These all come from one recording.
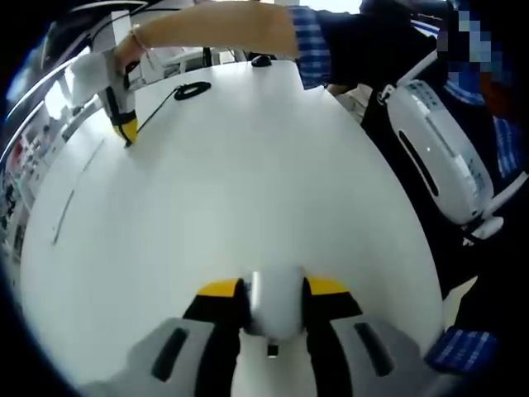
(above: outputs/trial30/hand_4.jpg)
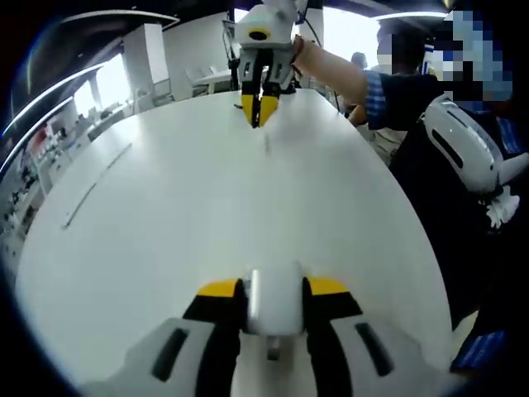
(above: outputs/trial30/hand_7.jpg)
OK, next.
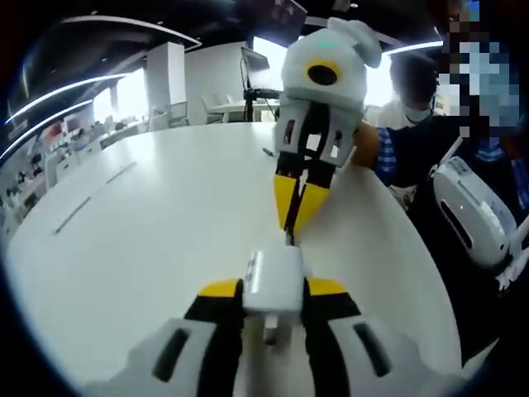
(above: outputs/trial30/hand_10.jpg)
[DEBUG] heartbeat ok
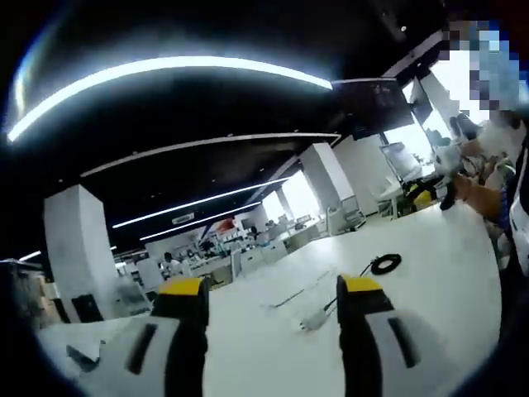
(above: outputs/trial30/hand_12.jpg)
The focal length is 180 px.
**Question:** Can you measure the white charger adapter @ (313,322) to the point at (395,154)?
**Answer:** Around 98.4 cm.

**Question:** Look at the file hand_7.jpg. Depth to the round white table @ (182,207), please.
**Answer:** Around 18.3 cm.

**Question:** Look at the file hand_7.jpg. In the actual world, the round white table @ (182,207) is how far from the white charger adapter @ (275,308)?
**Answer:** Around 15.4 cm.

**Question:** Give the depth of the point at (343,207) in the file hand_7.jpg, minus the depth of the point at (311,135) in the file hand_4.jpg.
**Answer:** -5.3 cm.

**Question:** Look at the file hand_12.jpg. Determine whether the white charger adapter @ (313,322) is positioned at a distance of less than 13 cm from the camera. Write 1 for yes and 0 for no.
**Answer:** 0

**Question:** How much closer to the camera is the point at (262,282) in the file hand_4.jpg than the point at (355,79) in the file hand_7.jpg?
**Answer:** 15.6 cm.

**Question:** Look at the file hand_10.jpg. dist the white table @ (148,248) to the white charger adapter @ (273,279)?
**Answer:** Around 13.8 cm.

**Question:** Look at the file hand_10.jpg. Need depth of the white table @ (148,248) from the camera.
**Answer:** Around 14.4 cm.

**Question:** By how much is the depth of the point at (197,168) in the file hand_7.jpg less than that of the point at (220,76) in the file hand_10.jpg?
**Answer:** 337.2 cm.

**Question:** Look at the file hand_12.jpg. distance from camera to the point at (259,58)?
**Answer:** Around 163.4 cm.

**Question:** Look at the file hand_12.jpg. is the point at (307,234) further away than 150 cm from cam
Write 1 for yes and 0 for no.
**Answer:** 1

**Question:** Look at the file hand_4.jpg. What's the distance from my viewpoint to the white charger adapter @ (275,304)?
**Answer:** Around 9.1 cm.

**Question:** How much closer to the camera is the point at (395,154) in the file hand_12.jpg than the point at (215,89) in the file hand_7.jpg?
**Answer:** 124.5 cm.

